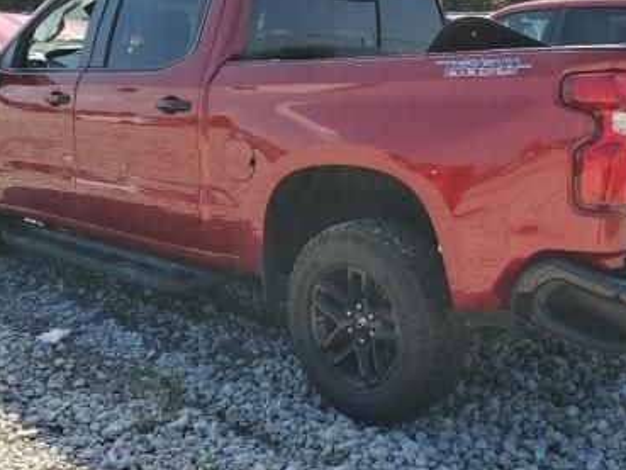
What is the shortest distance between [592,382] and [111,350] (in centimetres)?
239

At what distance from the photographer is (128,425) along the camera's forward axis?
3492 mm

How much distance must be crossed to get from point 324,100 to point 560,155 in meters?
1.04

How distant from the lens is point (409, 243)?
3.21 m

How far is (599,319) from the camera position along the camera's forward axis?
2.71m

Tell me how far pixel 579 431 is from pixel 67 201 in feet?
10.2

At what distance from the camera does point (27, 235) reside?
520 cm

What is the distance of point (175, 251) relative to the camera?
13.9 feet

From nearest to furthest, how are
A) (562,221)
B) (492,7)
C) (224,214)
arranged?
(562,221) → (224,214) → (492,7)

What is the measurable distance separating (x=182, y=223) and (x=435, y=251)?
4.68 feet

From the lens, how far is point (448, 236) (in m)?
3.01

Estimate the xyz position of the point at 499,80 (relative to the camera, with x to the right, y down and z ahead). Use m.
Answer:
(0.63, -0.52, 2.76)

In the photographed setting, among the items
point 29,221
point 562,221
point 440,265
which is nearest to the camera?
point 562,221

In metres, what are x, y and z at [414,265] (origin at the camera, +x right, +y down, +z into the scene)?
(0.39, 0.12, 3.16)

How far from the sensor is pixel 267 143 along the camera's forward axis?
357 cm

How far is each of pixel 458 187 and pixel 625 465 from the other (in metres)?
1.25

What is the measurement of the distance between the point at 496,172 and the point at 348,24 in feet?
5.78

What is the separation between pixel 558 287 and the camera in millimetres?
2746

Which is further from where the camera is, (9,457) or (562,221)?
(9,457)

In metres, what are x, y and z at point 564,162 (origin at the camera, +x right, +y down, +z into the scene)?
(0.82, -0.24, 2.65)

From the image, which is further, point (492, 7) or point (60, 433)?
point (492, 7)

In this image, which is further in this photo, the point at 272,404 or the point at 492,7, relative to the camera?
the point at 492,7

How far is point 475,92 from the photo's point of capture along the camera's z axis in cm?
283
